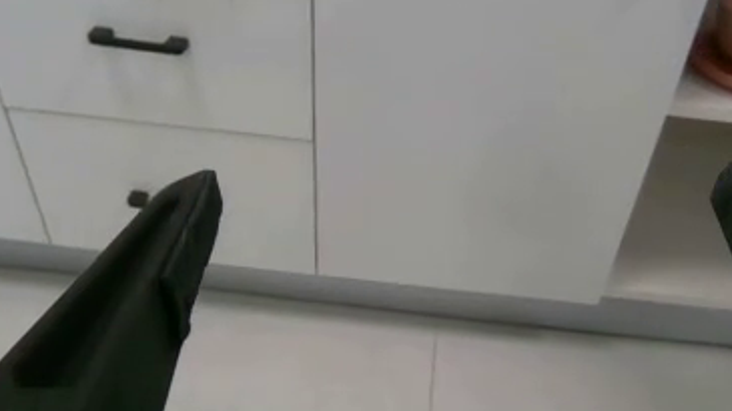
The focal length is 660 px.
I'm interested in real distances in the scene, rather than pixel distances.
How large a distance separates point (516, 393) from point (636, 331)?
22.2cm

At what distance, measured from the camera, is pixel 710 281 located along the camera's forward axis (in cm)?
88.3

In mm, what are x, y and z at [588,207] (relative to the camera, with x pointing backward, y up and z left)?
(-761, -3, -266)

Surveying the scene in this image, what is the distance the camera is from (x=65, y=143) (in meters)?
0.83

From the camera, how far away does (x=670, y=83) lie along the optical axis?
2.171 feet

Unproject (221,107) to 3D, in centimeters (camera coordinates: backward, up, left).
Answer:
(-76.2, 10.9, 15.8)

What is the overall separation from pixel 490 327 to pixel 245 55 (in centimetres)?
50.6

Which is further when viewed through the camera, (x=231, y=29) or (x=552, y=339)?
(x=552, y=339)

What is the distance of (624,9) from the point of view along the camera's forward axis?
626 mm

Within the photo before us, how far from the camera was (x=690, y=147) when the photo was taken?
1079mm

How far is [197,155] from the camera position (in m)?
0.80

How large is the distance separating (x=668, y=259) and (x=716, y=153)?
0.28 meters

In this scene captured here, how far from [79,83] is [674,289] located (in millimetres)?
794

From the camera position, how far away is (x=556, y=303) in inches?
36.54

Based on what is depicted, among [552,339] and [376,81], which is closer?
[376,81]

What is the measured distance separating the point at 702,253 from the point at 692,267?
36 mm

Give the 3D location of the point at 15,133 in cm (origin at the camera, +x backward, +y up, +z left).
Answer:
(-83.2, 8.5, 41.4)

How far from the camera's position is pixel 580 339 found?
36.49 inches

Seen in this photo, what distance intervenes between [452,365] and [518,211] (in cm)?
25.1

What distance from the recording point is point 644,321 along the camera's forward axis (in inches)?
36.54
